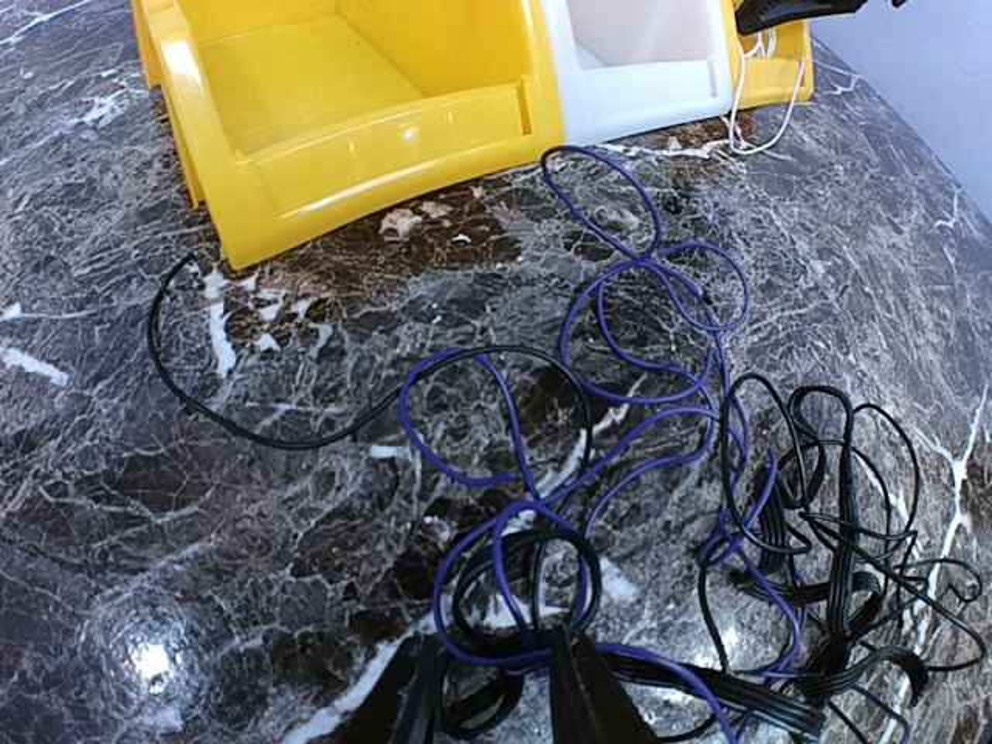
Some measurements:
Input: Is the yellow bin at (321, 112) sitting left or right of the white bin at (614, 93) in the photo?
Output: Left.
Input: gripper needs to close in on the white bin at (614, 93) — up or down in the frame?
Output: Up.
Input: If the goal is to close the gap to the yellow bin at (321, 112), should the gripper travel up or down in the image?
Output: Up.
